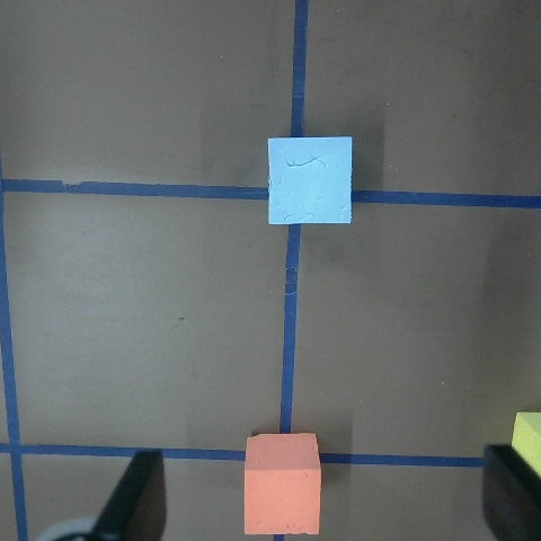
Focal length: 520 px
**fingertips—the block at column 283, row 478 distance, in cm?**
28.5 cm

